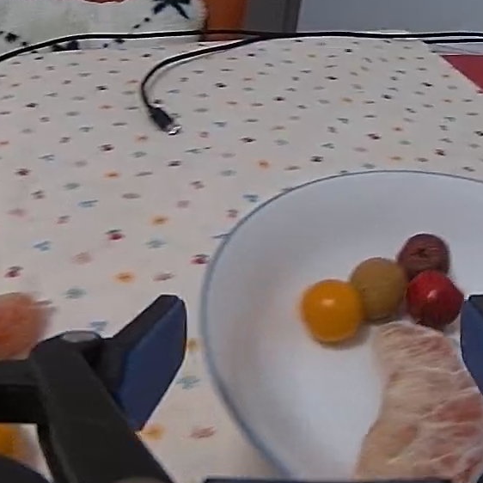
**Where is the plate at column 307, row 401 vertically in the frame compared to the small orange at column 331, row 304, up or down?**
down

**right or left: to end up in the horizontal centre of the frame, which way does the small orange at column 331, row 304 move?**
left

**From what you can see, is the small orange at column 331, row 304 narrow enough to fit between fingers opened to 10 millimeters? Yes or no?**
no

